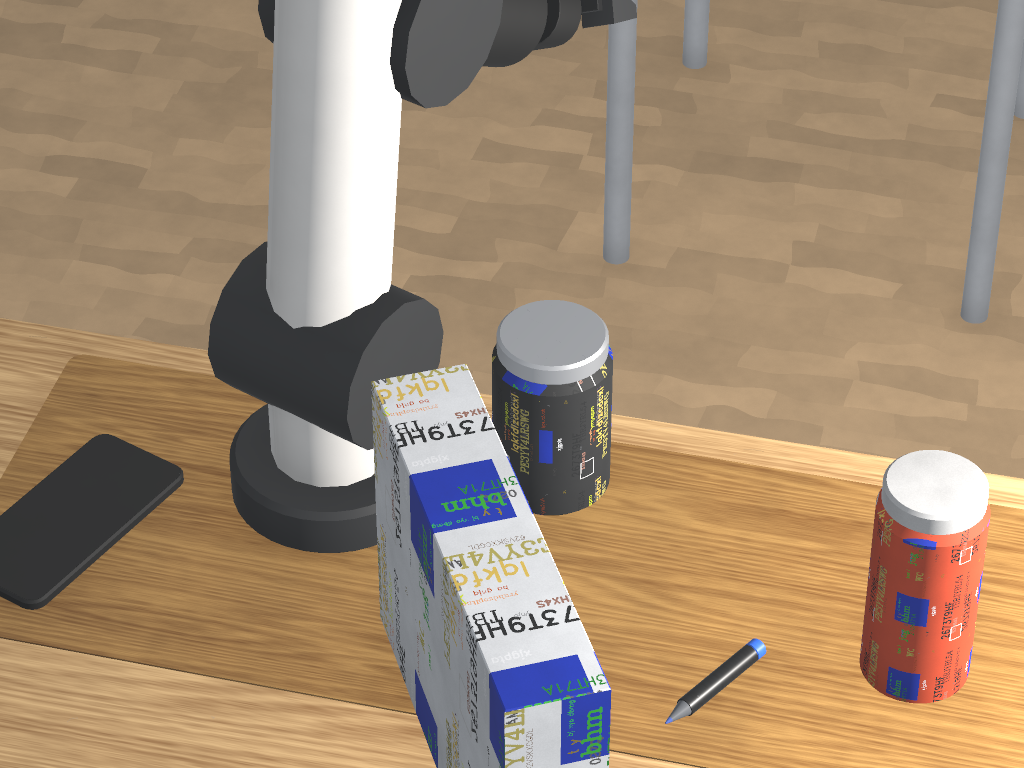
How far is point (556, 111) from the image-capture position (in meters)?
3.393

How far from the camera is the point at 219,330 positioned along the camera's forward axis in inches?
72.75

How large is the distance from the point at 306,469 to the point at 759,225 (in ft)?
4.640

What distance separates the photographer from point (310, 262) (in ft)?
5.886

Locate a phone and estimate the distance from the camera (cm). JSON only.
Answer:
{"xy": [78, 516], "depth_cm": 191.3}

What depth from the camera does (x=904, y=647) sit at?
176.4 cm

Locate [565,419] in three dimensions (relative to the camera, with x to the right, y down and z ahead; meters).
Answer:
(0.033, 0.022, 1.867)

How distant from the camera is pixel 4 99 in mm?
3411

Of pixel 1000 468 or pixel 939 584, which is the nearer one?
pixel 939 584

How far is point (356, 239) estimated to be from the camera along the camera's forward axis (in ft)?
5.862

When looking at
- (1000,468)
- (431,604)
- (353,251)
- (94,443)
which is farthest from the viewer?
(1000,468)

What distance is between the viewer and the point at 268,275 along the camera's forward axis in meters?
1.830

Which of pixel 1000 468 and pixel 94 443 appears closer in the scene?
pixel 94 443

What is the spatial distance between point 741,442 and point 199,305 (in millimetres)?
1241

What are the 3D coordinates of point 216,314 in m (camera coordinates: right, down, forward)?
(-0.181, -0.043, 1.848)

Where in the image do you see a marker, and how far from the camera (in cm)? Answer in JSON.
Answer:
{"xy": [718, 680], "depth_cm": 179.8}

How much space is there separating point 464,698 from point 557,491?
0.296 metres

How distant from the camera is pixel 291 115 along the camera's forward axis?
1.748m

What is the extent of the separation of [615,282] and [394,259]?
0.773ft
